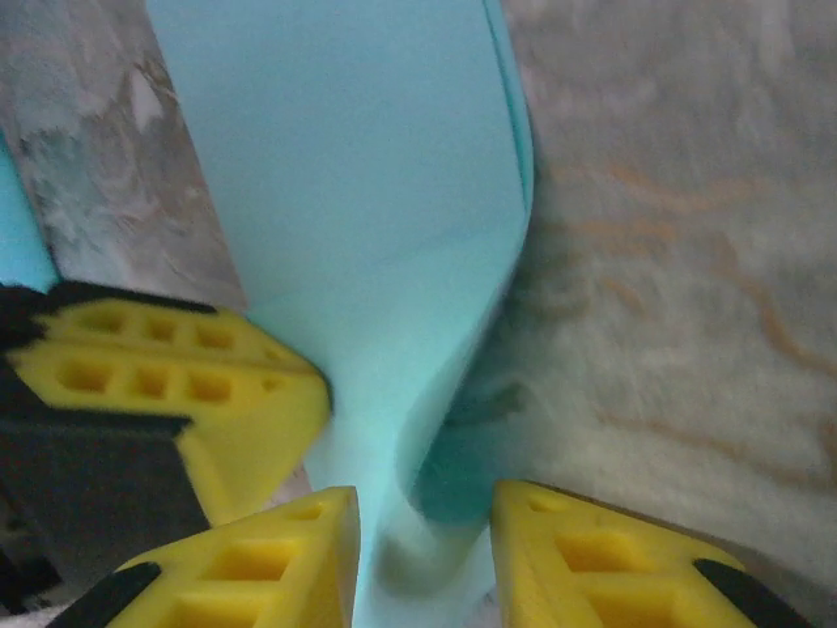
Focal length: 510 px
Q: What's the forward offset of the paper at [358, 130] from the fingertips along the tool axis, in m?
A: It's 0.038 meters.
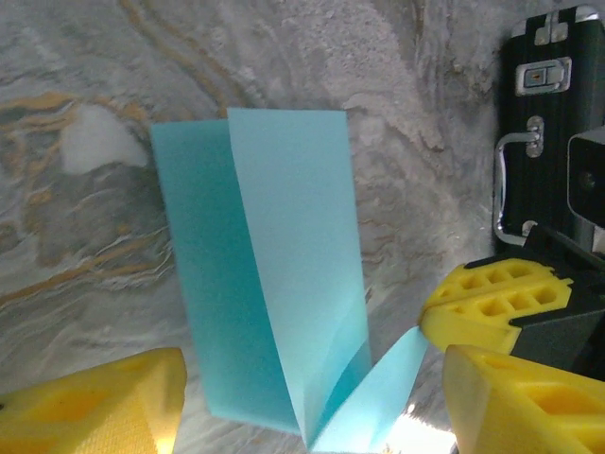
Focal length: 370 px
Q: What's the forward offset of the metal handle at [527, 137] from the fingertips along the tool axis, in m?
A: It's 0.261 meters.
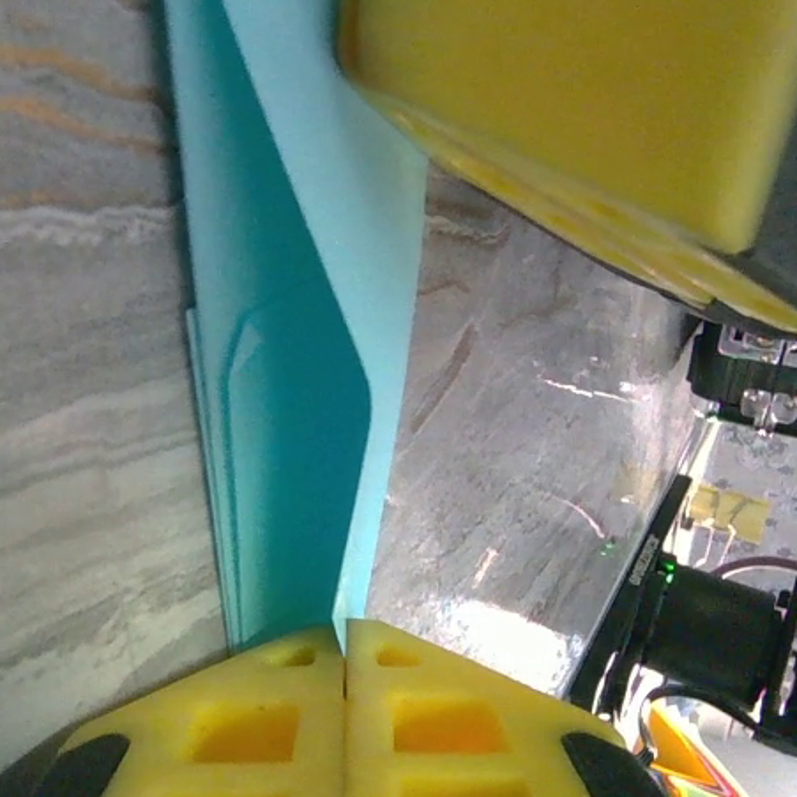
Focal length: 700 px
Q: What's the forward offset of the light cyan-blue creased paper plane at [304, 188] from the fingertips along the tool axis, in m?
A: It's 0.006 meters.
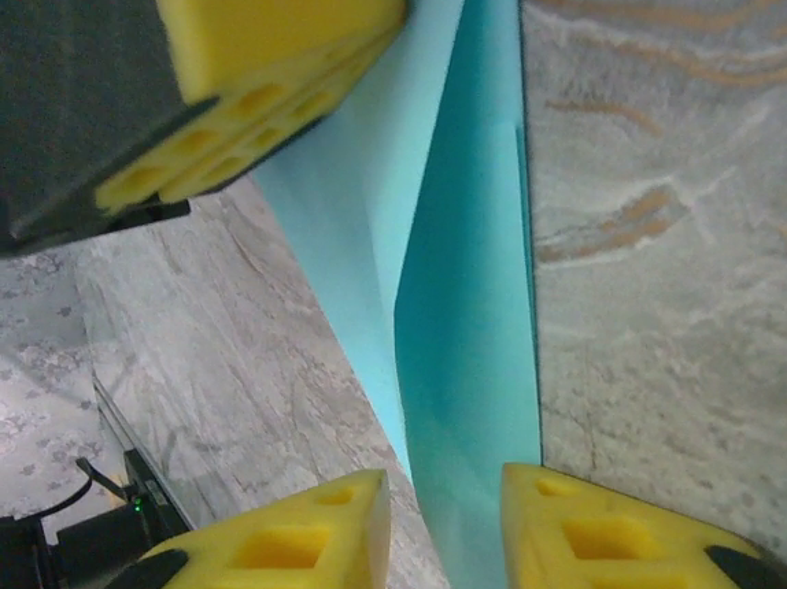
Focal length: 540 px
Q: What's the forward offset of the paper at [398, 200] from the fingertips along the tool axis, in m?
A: It's 0.034 meters.
